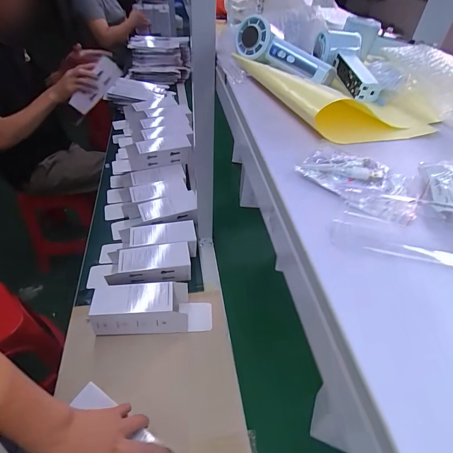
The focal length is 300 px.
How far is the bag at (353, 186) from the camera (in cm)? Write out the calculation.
Edge pixels: (304, 160), (416, 216)
Actual size ≈ 11.1 cm
Size in pixels = sqrt((416 - 304)^2 + (216 - 160)^2) = 125 px
Distance from the camera = focal length * actual size / size in pixels = 300 * 11.1 / 125 = 26.6 cm
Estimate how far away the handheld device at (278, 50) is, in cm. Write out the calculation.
Edge pixels: (240, 23), (328, 85)
Actual size ≈ 15.1 cm
Size in pixels = sqrt((328 - 240)^2 + (85 - 23)^2) = 108 px
Distance from the camera = focal length * actual size / size in pixels = 300 * 15.1 / 108 = 41.9 cm
